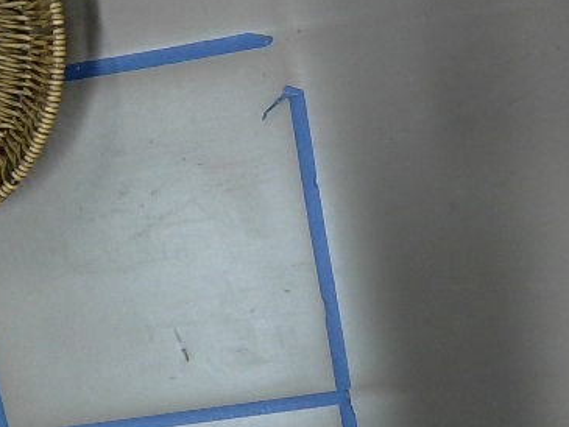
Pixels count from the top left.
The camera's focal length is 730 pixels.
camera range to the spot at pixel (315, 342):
486 millimetres
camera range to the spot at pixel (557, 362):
474 millimetres
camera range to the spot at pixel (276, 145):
460 millimetres
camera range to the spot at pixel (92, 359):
504 millimetres
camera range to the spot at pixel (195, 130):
463 millimetres
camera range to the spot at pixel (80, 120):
469 millimetres
